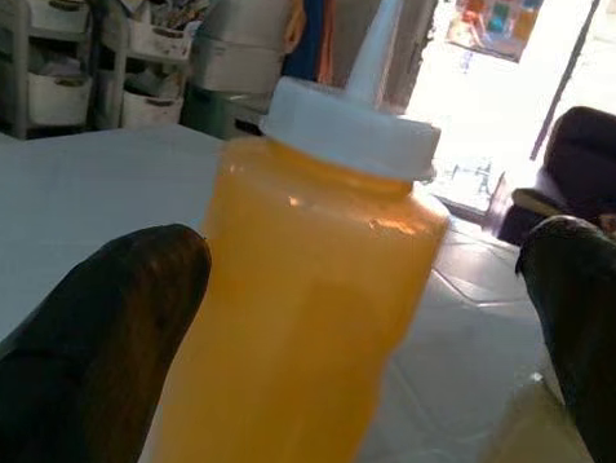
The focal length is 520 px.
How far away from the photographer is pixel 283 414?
0.117 m

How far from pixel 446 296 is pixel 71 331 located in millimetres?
385

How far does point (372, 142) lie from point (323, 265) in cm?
2.6

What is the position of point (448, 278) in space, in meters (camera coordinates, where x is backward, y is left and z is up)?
(-0.459, -0.124, -0.041)

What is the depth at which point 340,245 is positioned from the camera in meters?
0.101

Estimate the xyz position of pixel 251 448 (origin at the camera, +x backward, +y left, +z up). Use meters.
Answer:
(-0.120, 0.013, -0.049)

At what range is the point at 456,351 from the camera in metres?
0.347

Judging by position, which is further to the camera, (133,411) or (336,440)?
(336,440)

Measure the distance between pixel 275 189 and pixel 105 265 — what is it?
1.47 inches

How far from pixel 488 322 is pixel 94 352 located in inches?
14.80

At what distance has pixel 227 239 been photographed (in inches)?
4.27

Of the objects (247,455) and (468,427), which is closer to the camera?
(247,455)

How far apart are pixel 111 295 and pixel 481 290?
422 millimetres

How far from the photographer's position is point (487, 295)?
442 mm

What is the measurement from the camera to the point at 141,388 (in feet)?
0.240

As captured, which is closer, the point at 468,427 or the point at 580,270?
the point at 580,270

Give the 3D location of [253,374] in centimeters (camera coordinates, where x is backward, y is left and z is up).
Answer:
(-11.3, 1.1, -3.0)

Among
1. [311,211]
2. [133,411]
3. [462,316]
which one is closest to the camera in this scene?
[133,411]

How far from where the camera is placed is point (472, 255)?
526 millimetres

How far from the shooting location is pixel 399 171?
0.338 feet

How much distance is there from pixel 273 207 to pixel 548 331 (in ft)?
0.180

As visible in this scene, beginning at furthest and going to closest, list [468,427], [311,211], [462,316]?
[462,316] → [468,427] → [311,211]

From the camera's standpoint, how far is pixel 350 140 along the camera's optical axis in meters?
0.100
